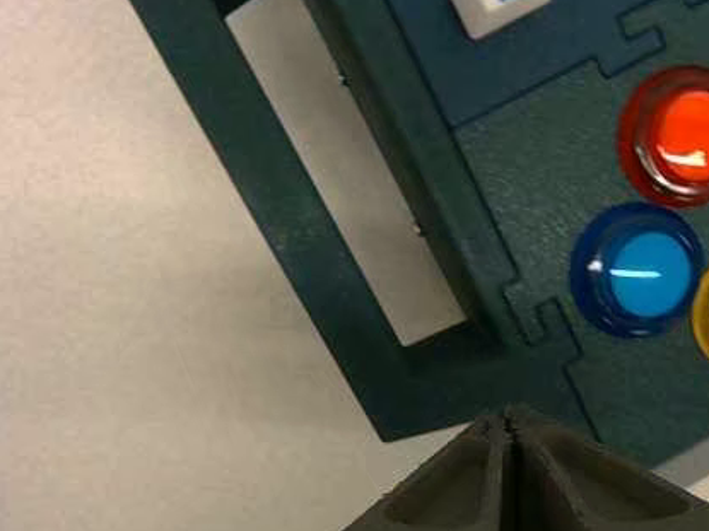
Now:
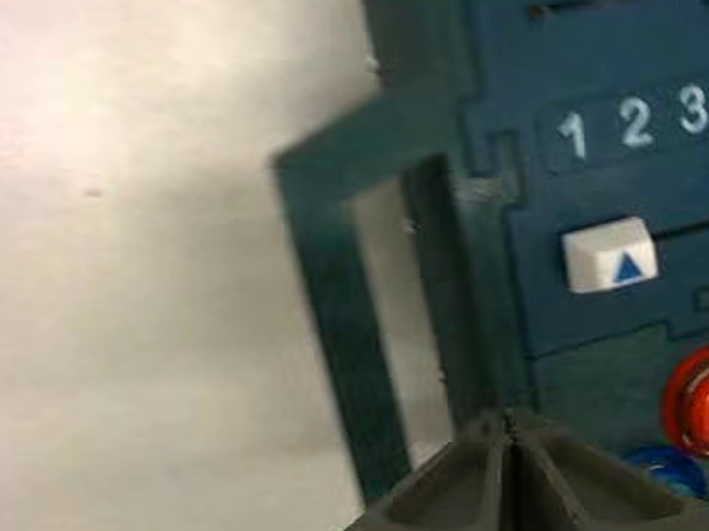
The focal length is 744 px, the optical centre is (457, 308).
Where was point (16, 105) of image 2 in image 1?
out of view
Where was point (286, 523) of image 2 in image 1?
hidden
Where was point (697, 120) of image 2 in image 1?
out of view
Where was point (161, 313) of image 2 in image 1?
hidden
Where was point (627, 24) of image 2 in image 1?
out of view
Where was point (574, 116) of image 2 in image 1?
out of view
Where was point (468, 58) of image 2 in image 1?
out of view
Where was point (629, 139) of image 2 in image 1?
out of view
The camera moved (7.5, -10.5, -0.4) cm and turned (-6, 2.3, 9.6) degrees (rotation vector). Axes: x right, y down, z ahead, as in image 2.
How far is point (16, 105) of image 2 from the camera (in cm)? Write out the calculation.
Match in image 1: out of view, so can't triangulate
Estimated depth ≈ 21.6 cm
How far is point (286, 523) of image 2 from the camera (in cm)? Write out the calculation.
Match in image 1: hidden, so can't triangulate
Estimated depth ≈ 27.2 cm
